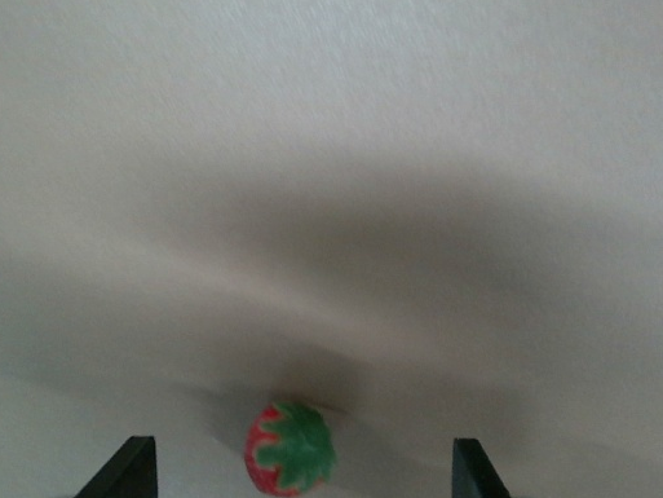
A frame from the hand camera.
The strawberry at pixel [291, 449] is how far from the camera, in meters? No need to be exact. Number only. 0.16
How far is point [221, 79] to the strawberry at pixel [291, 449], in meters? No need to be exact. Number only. 0.12
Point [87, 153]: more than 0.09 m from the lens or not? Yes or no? Yes
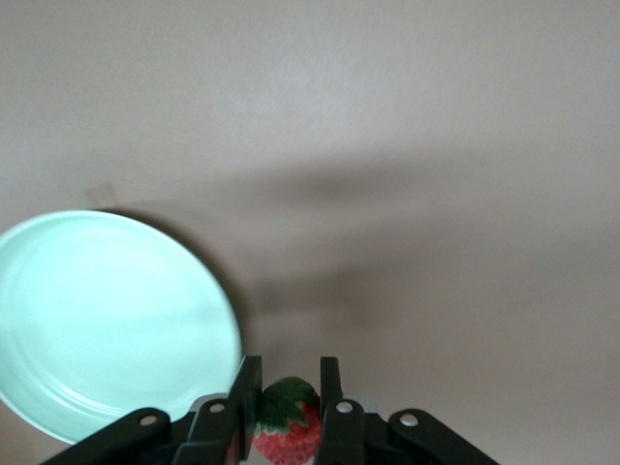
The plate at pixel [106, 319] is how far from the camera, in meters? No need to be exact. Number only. 0.29
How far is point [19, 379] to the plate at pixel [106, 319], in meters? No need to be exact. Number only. 0.08
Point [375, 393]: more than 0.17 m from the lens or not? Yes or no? Yes
